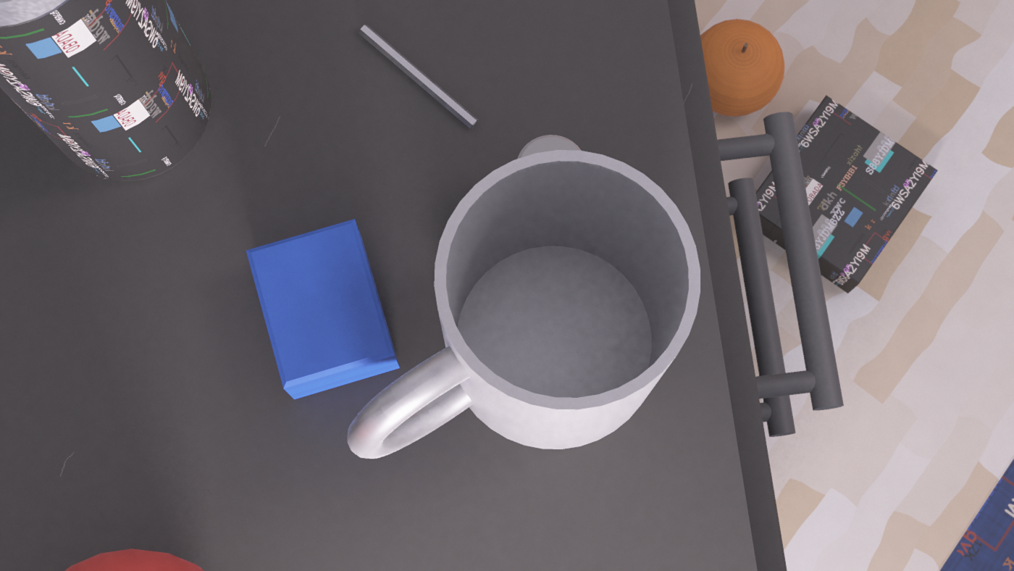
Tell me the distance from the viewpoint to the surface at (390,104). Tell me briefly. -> Somewhere near 46.8 cm.
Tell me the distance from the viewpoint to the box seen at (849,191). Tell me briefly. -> Somewhere near 86.9 cm.
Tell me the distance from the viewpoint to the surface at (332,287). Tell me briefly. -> Somewhere near 42.8 cm.
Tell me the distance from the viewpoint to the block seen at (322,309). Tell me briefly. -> Somewhere near 42.6 cm.
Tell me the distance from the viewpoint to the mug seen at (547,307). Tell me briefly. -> Somewhere near 44.9 cm.
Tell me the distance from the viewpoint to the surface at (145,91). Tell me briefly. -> Somewhere near 40.3 cm.
